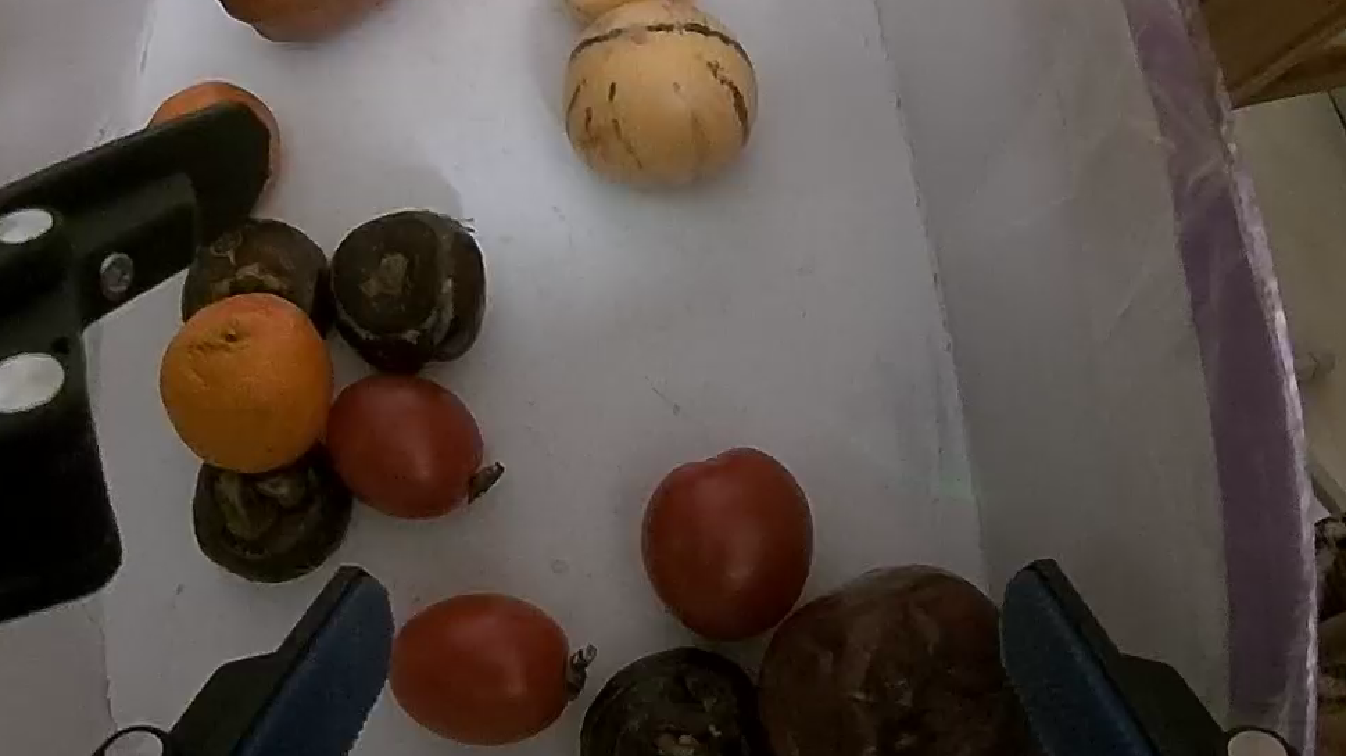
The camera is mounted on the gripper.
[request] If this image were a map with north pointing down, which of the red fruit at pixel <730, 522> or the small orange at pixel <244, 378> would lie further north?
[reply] the red fruit
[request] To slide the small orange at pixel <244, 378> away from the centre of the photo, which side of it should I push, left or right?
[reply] right
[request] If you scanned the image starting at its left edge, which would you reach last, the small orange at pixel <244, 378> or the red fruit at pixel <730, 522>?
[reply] the red fruit
